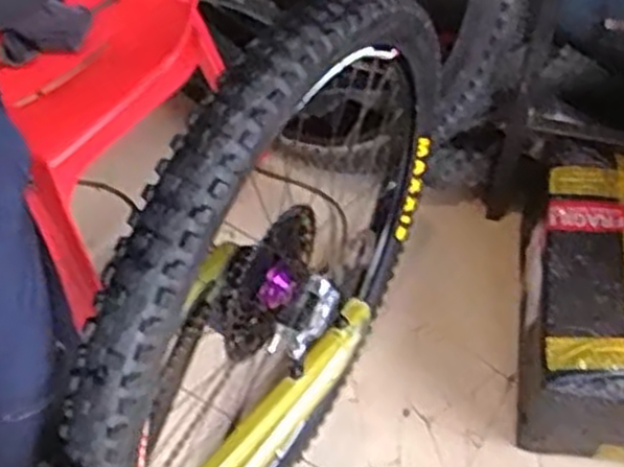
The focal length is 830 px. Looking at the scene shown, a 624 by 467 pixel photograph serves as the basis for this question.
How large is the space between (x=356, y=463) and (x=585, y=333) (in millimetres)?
370

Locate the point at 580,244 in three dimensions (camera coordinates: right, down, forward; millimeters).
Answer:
(358, 15, 1085)

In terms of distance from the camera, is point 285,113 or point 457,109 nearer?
point 285,113

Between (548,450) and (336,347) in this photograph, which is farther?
(548,450)

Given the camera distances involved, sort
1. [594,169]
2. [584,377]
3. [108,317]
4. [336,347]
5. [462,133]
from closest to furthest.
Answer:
[108,317] < [336,347] < [584,377] < [594,169] < [462,133]

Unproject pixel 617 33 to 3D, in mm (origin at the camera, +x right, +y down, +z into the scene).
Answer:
(496, -324, 1317)

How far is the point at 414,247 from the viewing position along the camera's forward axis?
1356 mm

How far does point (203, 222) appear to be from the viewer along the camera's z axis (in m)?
0.614

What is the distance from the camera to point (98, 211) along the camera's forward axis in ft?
4.717

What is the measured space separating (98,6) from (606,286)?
0.771 metres

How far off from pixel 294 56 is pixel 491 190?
2.520 feet

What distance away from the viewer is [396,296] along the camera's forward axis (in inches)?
51.62

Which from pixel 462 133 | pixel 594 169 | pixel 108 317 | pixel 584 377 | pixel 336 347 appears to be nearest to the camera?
pixel 108 317

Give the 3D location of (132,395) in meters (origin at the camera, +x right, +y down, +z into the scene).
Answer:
(-0.133, 0.121, 0.627)

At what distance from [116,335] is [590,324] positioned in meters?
0.651

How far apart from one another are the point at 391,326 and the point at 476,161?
29.9 cm

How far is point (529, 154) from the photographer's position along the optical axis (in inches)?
49.37

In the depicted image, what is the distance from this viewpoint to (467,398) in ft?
3.952

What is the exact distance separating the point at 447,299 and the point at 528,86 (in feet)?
1.228

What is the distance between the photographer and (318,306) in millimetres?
822

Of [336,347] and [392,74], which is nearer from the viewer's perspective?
[336,347]

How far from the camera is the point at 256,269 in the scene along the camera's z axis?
90.5 cm

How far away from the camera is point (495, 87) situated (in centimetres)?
117.4
